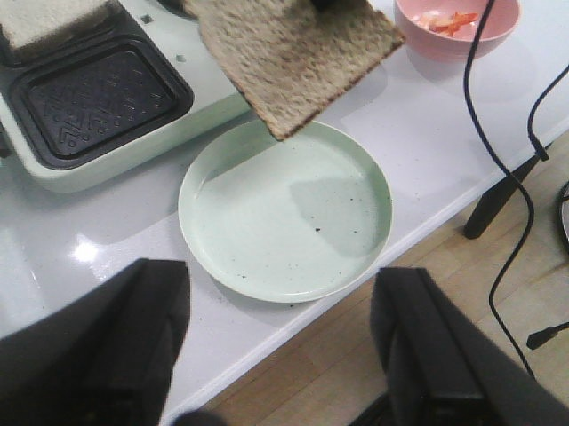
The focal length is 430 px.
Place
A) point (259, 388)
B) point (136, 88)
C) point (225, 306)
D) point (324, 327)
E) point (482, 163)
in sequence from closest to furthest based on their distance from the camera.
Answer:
point (225, 306) → point (136, 88) → point (482, 163) → point (259, 388) → point (324, 327)

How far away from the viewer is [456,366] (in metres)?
0.077

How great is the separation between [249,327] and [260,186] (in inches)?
5.01

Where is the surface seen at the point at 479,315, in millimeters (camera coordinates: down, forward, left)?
(316, 1133, -501)

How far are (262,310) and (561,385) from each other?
41.54 inches

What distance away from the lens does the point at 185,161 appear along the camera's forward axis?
0.421 meters

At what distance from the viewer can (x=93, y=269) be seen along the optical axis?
0.363m

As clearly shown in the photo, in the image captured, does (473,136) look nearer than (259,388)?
Yes

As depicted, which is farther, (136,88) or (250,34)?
(136,88)

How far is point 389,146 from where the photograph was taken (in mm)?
438

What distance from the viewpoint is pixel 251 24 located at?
11.42 inches

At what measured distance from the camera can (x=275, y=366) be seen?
1056 mm

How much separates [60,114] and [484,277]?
1.127 meters

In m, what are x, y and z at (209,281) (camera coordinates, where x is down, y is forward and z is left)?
(0.073, 0.360, 0.063)

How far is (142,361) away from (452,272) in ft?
4.013

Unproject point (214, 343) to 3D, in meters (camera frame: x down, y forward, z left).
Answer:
(0.115, 0.335, 0.054)

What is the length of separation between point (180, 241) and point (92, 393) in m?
0.309

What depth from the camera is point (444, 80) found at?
489mm

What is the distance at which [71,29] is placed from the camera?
41.8 cm

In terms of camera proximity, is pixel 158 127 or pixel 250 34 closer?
pixel 250 34

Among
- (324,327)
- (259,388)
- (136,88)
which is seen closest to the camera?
(136,88)

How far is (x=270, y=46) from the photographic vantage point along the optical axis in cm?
28.7

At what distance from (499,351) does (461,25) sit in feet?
1.665
